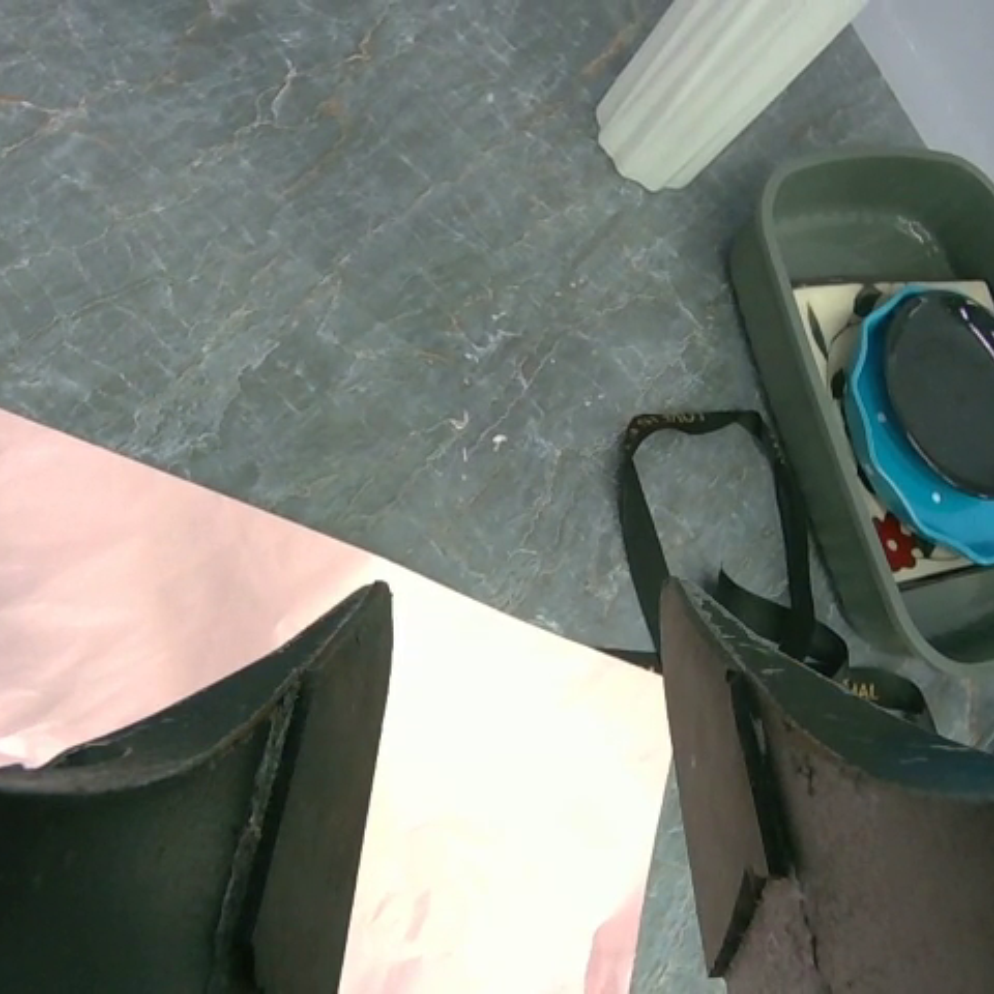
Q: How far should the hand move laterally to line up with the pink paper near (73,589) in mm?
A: left: 203 millimeters
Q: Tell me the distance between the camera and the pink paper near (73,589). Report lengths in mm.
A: 358 millimeters
